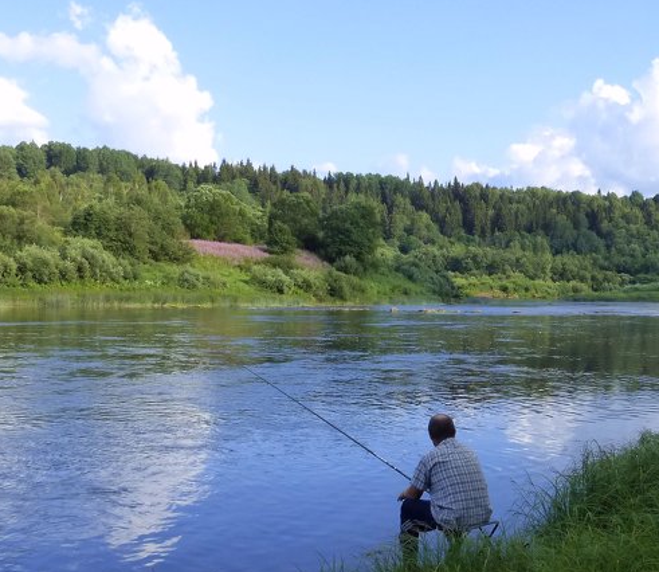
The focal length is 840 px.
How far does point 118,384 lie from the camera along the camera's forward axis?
22469 mm

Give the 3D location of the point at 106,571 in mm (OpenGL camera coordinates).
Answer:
(-2231, -2907, -8783)

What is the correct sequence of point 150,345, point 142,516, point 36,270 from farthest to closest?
point 36,270
point 150,345
point 142,516

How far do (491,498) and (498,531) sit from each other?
1.83 m

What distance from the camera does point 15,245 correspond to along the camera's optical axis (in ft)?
205

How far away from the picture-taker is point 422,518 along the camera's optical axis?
8.55 meters

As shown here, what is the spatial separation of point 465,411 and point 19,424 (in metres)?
8.96

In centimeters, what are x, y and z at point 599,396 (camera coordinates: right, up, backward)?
(684, -282, -2053)

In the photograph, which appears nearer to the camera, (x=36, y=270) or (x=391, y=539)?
(x=391, y=539)

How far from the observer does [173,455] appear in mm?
14299

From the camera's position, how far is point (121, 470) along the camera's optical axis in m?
13.3

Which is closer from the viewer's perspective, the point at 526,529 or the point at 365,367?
the point at 526,529

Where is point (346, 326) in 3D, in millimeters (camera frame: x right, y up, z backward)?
(1037, -2286, -46264)

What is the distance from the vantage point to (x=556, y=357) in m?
30.4

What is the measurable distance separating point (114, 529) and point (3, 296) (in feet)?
154

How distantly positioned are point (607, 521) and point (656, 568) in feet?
8.02

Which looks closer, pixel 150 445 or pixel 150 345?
pixel 150 445

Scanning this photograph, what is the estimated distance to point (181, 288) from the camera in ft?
218

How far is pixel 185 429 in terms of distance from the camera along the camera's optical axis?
1666cm

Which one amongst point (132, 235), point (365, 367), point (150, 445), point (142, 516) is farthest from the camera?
point (132, 235)

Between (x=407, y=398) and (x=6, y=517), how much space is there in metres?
11.4

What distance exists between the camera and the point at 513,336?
41641 millimetres

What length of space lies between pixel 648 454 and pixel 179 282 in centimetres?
5977
